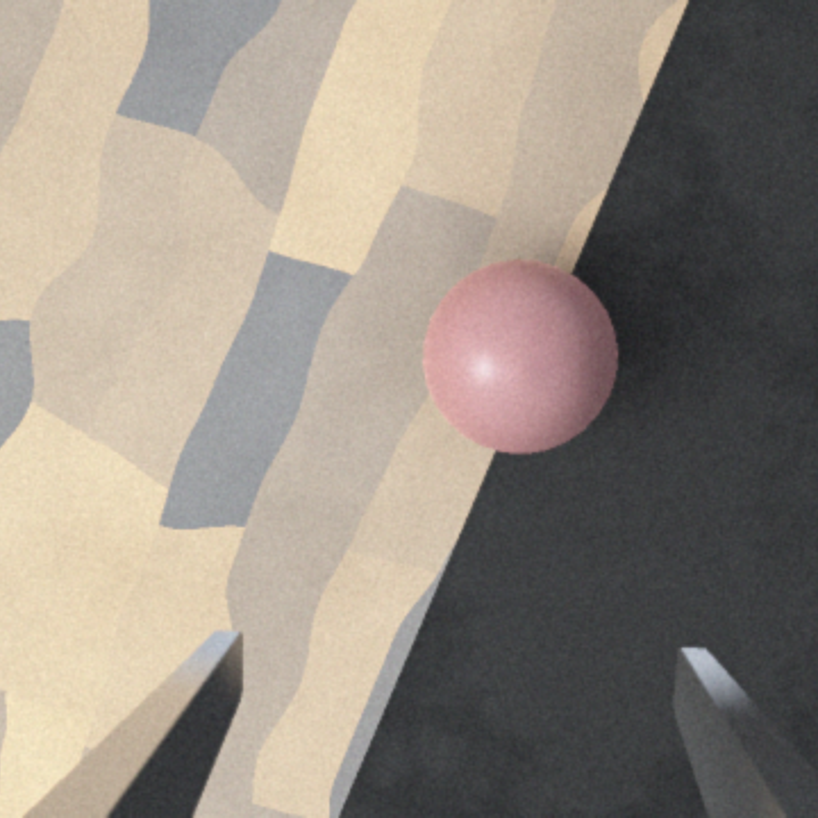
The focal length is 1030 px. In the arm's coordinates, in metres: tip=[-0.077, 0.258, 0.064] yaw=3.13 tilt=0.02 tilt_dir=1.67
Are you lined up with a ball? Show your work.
Ball: at (519, 355)
Going straight down, the gripper lands at: (464, 493)
Gap right in the image ~ 0.010 m
Gap up in the image ~ 0.039 m
Image right, in the arm's axes = (cos(yaw), sin(yaw)) = (cos(3.13), sin(3.13)) = (-1.000, 0.012)
Image up, in the arm's axes = (-sin(yaw), cos(yaw)) = (-0.012, -1.000)
Move = gap right * image right + gap up * image up = 0.010 * (-1.000, 0.012) + 0.039 * (-0.012, -1.000) = (-0.010, -0.039) m
Target = tip + move = (-0.077, 0.258) + (-0.010, -0.039) = (-0.087, 0.219) m
Length of the move = sqrt((-0.010)**2 + (-0.039)**2) = 0.040 m
Lined up (within 0.02 m)? 0.040 >= 0.02, so no
